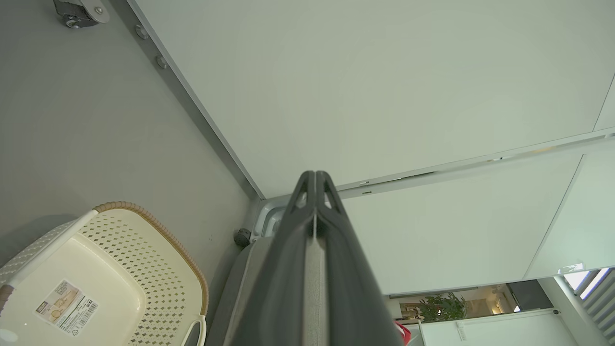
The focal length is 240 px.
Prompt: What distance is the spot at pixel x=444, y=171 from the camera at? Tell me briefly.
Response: The camera is 82.1 cm from the spot at pixel x=444, y=171.

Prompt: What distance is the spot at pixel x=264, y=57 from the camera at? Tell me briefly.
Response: The camera is 60.4 cm from the spot at pixel x=264, y=57.

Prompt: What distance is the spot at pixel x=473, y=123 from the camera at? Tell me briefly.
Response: The camera is 69.0 cm from the spot at pixel x=473, y=123.

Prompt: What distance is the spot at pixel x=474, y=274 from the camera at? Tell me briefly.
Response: The camera is 126.4 cm from the spot at pixel x=474, y=274.

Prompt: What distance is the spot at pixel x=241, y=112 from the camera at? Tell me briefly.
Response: The camera is 71.1 cm from the spot at pixel x=241, y=112.

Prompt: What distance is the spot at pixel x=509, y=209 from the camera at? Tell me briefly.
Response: The camera is 92.5 cm from the spot at pixel x=509, y=209.

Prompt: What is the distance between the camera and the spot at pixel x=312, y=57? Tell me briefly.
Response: The depth is 59.8 cm.

